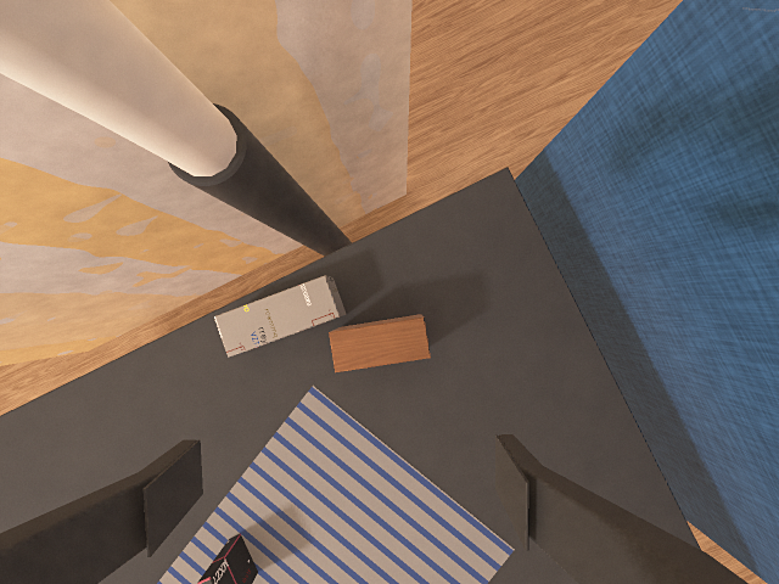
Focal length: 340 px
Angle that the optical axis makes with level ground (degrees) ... 87
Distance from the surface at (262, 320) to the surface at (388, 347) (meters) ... 0.129
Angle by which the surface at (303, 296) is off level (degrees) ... 0
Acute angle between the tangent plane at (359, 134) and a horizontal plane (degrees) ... 90
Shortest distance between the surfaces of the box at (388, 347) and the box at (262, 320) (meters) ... 0.010
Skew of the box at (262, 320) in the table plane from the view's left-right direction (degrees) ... 20
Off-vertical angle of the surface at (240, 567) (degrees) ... 0
